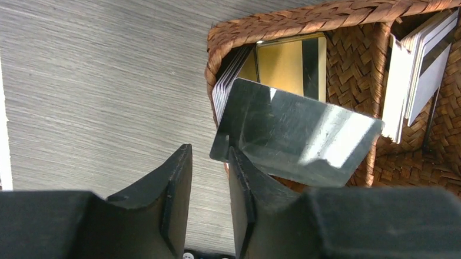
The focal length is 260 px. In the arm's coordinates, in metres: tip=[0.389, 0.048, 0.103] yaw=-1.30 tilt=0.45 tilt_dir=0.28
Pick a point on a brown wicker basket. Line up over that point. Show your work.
Brown wicker basket: at (354, 20)
Going straight down, the gripper lands at: (210, 100)
Offset right in the picture ≈ 0.072 m
Offset up in the picture ≈ 0.071 m
Picture right, in the arm's axes = (cos(yaw), sin(yaw)) = (cos(-1.30), sin(-1.30)) = (0.267, -0.964)
Picture up, in the arm's axes = (-sin(yaw), cos(yaw)) = (0.964, 0.267)
Move = offset right × picture right + offset up × picture up = 0.072 × (0.267, -0.964) + 0.071 × (0.964, 0.267) = (0.088, -0.050) m
New position = tip + move = (0.389, 0.048) + (0.088, -0.050) = (0.477, -0.002) m
Length of the move = √(0.088² + (-0.050)²) = 0.101 m
Lined up before the move (within 0.02 m)? 0.101 ≥ 0.02, so no
